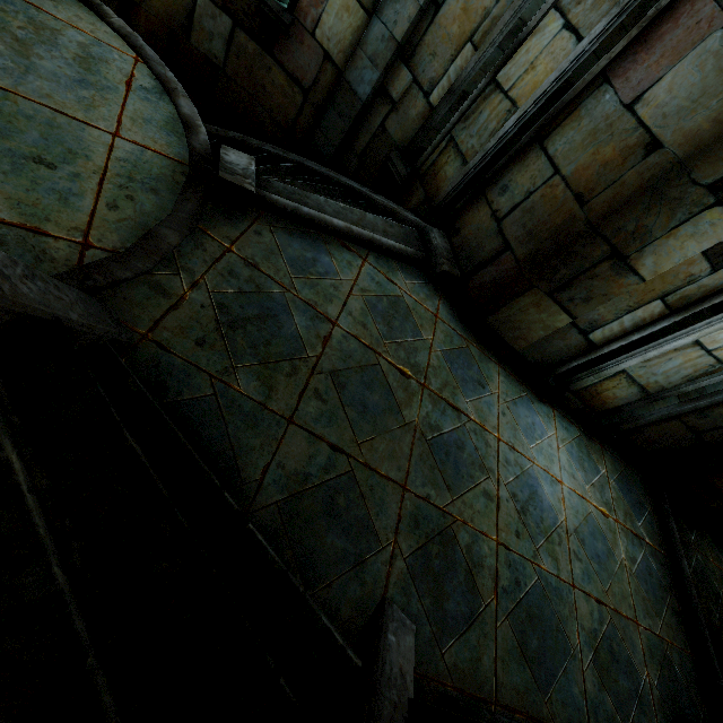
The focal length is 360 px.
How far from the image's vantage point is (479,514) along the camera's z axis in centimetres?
281

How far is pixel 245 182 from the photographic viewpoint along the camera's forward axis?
266 cm

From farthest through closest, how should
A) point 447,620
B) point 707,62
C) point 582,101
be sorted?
1. point 582,101
2. point 707,62
3. point 447,620

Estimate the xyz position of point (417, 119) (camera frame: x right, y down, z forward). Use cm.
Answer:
(68, -296, 442)

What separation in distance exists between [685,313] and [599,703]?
3125mm

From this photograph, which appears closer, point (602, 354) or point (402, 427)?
point (402, 427)

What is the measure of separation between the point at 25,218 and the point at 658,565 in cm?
625

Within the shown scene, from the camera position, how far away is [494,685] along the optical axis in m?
2.23

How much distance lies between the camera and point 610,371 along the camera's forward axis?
3.75m

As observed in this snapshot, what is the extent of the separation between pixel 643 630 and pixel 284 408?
3918 millimetres

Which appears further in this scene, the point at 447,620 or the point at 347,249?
the point at 347,249

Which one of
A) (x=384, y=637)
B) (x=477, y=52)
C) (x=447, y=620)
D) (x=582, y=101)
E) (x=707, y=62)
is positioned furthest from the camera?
(x=477, y=52)

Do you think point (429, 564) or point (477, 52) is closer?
point (429, 564)

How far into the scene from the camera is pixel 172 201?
2.49 m

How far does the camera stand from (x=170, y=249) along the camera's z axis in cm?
229

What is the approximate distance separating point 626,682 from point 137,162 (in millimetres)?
5389

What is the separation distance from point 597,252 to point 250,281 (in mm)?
2832

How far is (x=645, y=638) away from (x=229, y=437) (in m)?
4.13

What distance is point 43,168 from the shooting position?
2.08 metres

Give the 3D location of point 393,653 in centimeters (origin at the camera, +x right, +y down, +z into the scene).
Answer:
(16, 147, 182)

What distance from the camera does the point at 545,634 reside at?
2643 millimetres

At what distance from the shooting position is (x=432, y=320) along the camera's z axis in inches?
144

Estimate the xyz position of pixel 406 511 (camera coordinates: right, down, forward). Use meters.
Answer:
(0.30, 1.01, 2.44)
